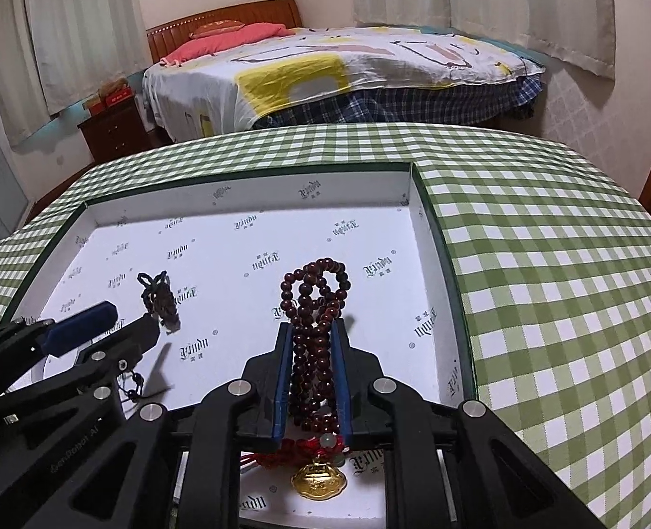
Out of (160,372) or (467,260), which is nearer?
(160,372)

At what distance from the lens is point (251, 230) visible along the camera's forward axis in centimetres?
21.2

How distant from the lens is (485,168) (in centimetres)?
25.5

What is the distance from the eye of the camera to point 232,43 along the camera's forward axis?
1.463 meters

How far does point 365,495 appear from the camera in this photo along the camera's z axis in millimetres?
92

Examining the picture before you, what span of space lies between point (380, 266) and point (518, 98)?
4.162 ft

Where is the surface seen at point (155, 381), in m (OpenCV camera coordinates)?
(-0.094, 0.066, 0.134)

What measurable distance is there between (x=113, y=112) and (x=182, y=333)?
2.144 m

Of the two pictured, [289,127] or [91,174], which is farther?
[91,174]

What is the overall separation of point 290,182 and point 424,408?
184 millimetres

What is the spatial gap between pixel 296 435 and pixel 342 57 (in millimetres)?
590

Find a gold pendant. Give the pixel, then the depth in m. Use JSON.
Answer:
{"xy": [317, 480], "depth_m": 0.093}

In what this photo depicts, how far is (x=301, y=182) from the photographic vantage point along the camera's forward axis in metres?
0.212

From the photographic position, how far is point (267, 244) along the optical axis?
20.0 cm

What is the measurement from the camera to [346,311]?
15.7 cm

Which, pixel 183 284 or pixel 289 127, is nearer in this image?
pixel 183 284

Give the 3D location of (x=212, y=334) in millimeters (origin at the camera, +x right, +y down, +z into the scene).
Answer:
(-64, 40, 154)

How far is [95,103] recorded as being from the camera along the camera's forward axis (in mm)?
1370
